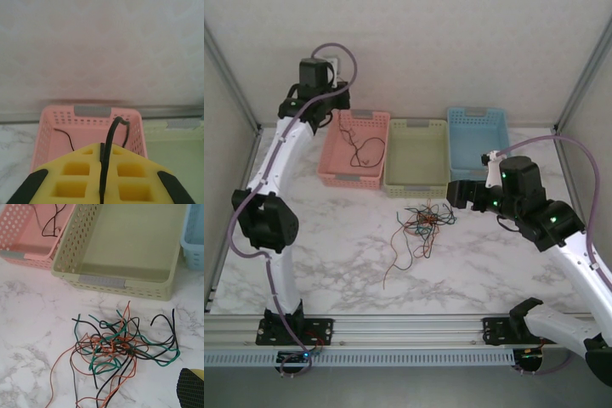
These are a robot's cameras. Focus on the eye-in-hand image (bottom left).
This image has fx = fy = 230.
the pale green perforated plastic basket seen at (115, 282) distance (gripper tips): 26.1cm
